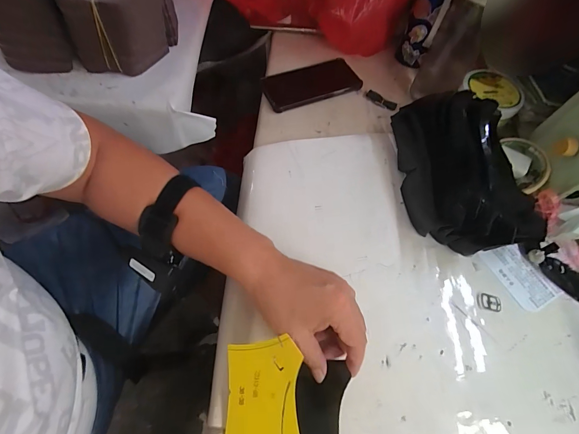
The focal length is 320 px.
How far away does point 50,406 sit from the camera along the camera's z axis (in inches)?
10.89

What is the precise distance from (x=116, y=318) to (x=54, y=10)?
40.2 cm

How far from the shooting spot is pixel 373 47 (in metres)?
0.699

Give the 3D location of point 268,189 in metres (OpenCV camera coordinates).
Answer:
(-0.029, -0.039, 0.453)

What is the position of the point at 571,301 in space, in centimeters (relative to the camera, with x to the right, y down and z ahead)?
(35.2, 10.5, 40.5)

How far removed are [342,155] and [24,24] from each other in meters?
0.463

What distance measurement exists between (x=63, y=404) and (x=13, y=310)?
0.096 metres

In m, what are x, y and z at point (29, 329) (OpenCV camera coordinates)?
(-0.234, 0.101, 0.292)

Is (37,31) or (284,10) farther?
(284,10)

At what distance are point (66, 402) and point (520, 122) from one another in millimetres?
725

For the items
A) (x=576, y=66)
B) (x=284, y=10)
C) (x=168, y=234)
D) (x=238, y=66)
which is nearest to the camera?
(x=168, y=234)

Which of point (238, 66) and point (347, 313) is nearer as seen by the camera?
point (347, 313)

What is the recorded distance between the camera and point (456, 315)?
1.271 ft

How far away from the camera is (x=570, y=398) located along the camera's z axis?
13.80 inches

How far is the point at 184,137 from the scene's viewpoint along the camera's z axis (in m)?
0.536

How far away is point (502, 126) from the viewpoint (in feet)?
1.787

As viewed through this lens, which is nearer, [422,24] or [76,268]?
[76,268]

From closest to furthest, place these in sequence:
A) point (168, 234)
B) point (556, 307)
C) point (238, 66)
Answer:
point (168, 234) < point (556, 307) < point (238, 66)

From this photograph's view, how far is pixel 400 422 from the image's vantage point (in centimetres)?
32.7

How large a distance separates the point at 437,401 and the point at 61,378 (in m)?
0.369

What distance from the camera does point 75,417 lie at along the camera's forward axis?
1.100 feet

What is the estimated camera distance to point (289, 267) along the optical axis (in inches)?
12.39

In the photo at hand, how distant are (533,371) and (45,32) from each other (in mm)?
733
